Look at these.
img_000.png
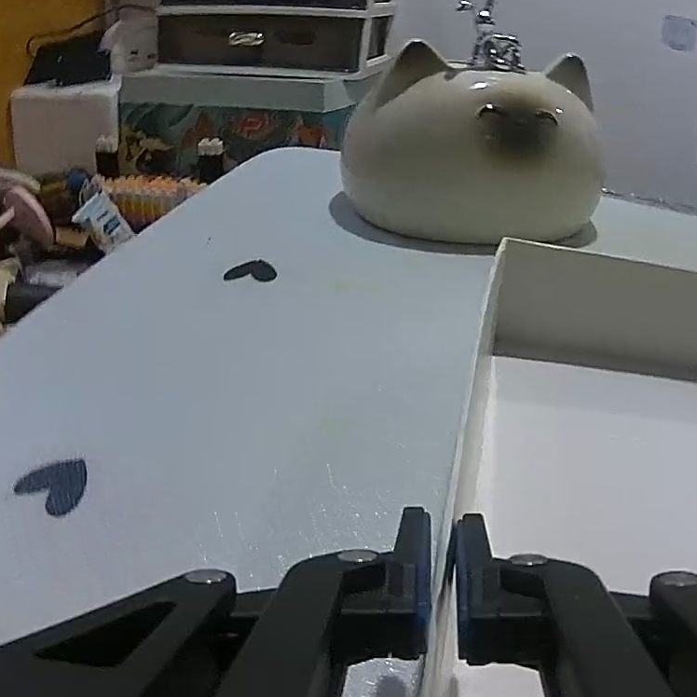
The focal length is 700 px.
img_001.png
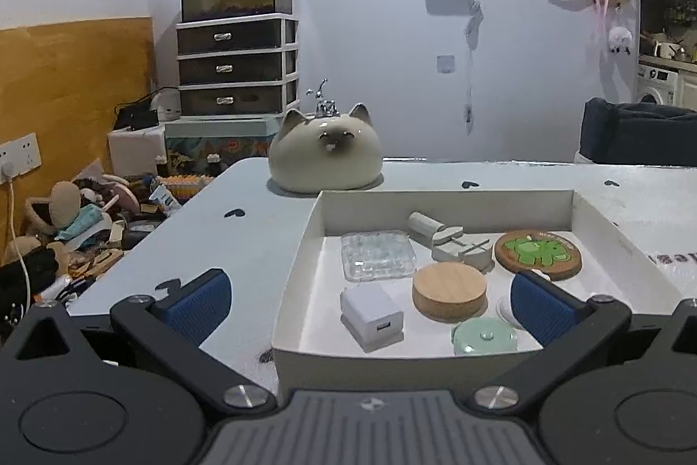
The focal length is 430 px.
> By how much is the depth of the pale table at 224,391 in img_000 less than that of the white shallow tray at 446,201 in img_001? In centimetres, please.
22.0 cm.
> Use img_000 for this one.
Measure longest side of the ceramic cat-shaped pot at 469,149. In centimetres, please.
16.5 cm.
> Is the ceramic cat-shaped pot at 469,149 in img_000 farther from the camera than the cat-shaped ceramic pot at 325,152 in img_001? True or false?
False.
